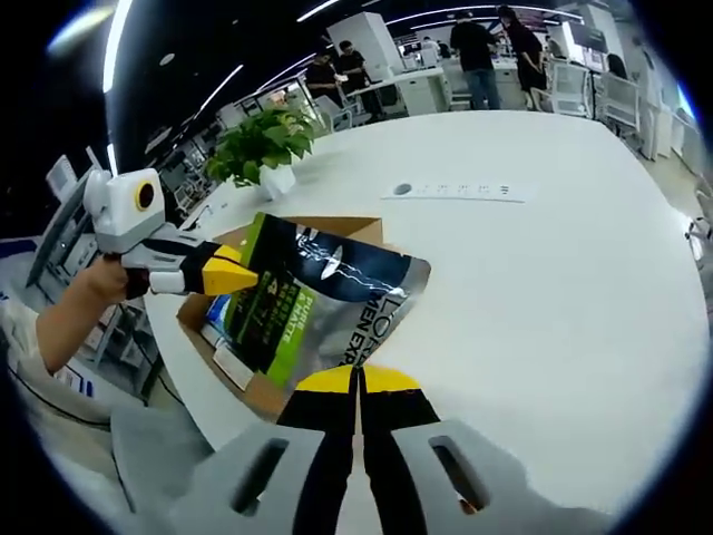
Need depth of the spot at pixel (399, 210) from the camera. Give it in meters. 0.433
I want to know how far the spot at pixel (238, 360) is from the camera. Give it in meters. 0.251
What's the range from the camera to the spot at pixel (191, 363) (meters)? 0.376
Which object, the spot at pixel (378, 379) or the spot at pixel (386, 117), has more distance to the camera? spot at pixel (386, 117)
